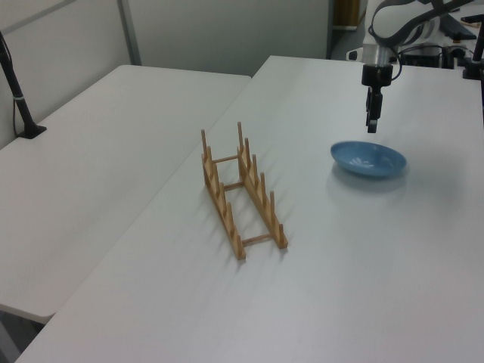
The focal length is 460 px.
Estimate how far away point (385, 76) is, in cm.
116.7
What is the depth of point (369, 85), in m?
1.18
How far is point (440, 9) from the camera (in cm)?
93.9
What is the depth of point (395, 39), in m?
1.02
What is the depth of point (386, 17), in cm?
100.6
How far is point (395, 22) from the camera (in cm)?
99.7
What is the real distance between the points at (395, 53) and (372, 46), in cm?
6.4
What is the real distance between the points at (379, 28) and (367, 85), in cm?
18.9
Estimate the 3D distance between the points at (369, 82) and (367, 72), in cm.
2.5
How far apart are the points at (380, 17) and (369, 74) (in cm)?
18.4
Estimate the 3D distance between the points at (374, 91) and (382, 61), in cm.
7.7
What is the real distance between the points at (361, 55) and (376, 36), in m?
0.14
